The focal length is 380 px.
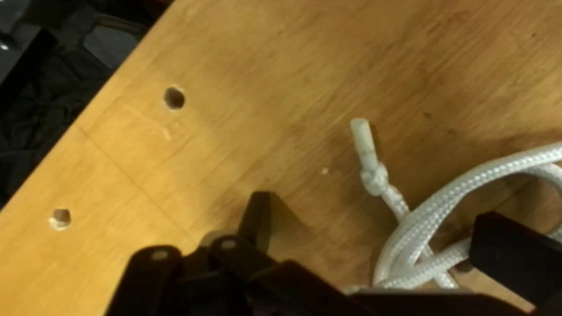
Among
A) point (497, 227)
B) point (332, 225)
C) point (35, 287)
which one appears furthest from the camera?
point (35, 287)

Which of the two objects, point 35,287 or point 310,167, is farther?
point 35,287

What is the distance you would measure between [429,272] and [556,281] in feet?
0.193

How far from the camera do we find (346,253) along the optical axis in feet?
0.518

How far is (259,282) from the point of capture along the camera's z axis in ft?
0.301

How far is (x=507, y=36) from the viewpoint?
0.130 metres

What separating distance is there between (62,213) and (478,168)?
178 millimetres

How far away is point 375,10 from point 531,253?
3.86 inches

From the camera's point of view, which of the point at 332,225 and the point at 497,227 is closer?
the point at 497,227

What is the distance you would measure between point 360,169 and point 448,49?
0.055m

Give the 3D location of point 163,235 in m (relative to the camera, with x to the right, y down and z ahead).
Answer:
(-0.052, 0.034, 0.172)

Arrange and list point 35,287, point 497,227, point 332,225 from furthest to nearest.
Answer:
point 35,287
point 332,225
point 497,227

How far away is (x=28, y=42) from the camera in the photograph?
0.175 meters

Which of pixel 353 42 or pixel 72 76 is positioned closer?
pixel 353 42

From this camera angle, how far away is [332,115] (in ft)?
0.482

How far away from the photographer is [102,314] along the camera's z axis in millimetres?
188

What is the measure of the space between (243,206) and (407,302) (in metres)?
0.086

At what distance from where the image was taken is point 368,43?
5.47 inches

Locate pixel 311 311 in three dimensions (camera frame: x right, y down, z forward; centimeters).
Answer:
(0.6, 3.2, 8.1)

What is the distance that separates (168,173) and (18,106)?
11.1cm

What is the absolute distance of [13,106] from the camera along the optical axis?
0.212 m

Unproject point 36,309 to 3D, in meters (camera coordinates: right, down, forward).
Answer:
(-0.120, 0.075, 0.195)

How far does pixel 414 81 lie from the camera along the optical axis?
5.46 inches
